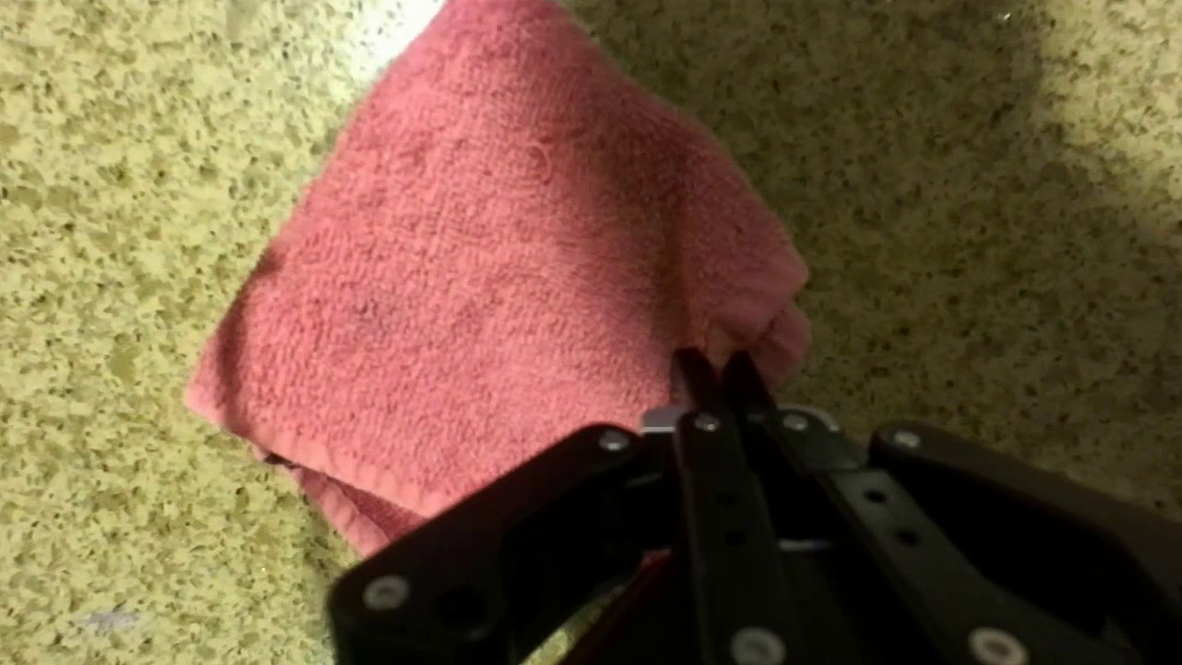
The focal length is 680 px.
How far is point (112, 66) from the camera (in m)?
0.205
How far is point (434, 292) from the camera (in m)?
0.196
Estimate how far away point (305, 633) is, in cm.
7.9
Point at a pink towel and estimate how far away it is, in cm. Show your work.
Location: (531, 238)
Endpoints: (332, 522), (680, 112)
Apparent span = √((680 - 332)² + (522 - 112)²) = 538 px
True span ≈ 16.0 cm
Depth = focal length · true span / apparent span = 680 · 16.0 / 538 = 20.2 cm
